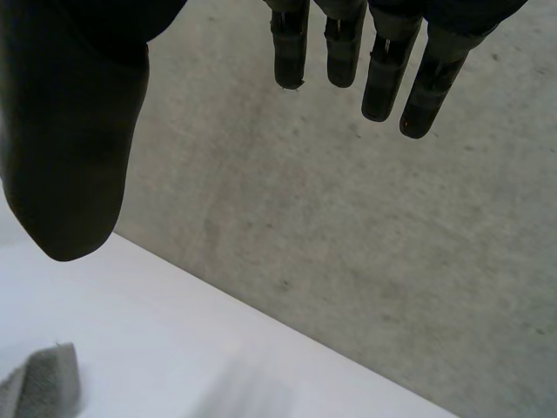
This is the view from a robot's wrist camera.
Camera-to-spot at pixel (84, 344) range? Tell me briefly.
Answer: About 42.8 centimeters from the camera.
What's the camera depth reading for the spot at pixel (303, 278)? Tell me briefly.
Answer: I'd say 67.1 centimeters.
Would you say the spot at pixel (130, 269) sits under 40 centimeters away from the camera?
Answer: No.
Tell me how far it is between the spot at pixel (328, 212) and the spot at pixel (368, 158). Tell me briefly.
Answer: Best guess: 12.3 centimeters.
